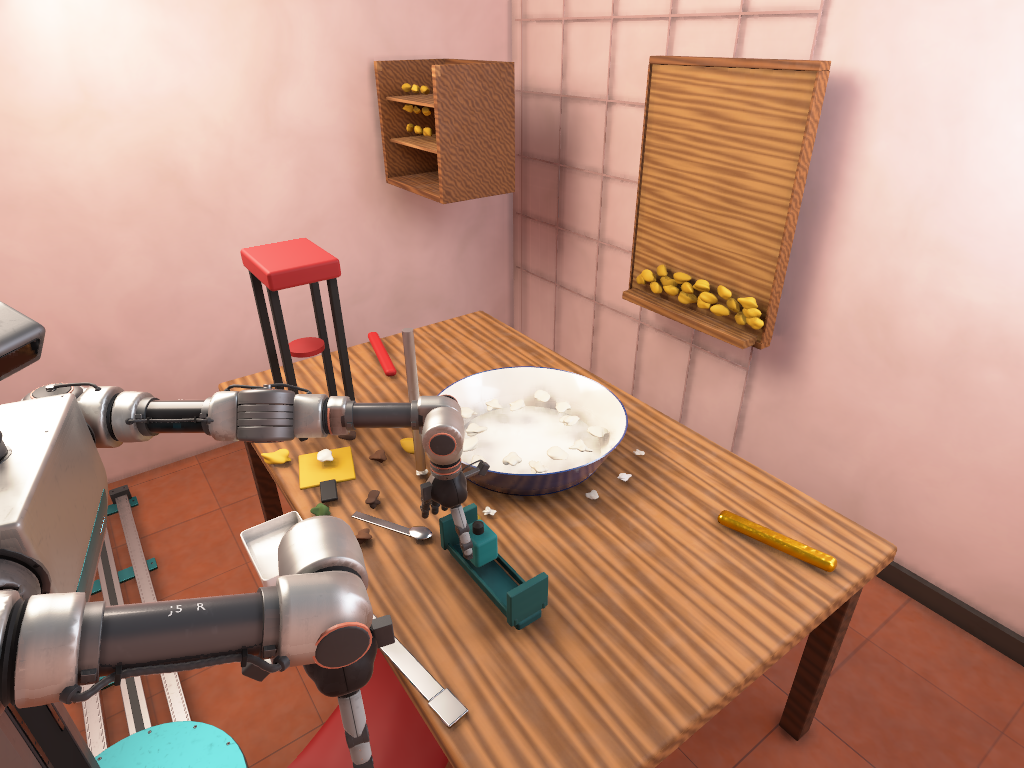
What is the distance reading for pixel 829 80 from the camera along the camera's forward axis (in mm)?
1894

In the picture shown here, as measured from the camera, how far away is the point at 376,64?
262.4 cm

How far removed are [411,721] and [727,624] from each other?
999mm

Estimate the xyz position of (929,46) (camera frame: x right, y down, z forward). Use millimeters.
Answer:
(1113, -900, 1665)

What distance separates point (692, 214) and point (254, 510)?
208.2 centimetres

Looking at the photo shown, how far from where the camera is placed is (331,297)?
161.3cm

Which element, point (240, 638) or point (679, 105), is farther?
point (679, 105)

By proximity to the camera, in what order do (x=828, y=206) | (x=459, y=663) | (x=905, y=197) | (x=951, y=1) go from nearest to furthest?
(x=459, y=663)
(x=951, y=1)
(x=905, y=197)
(x=828, y=206)

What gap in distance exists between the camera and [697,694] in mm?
1087

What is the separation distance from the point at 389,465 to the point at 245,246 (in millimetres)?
1519

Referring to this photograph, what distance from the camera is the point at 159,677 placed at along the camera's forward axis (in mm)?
1904

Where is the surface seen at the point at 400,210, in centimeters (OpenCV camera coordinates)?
(-53.9, -83.9, 302.2)

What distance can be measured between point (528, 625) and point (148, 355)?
2171 millimetres

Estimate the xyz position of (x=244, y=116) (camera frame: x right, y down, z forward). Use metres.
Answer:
(-1.058, -1.058, 2.471)

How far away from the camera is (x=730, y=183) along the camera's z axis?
212.6cm

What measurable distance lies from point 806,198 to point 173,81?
2.279 m

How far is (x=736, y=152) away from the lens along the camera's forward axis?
2.074 metres

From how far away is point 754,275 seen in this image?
215.5 cm

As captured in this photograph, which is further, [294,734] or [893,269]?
[893,269]

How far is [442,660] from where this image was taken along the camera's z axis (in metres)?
1.149

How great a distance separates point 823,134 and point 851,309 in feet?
1.842

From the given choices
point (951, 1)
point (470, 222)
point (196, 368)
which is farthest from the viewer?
point (470, 222)

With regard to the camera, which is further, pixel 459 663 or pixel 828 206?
pixel 828 206
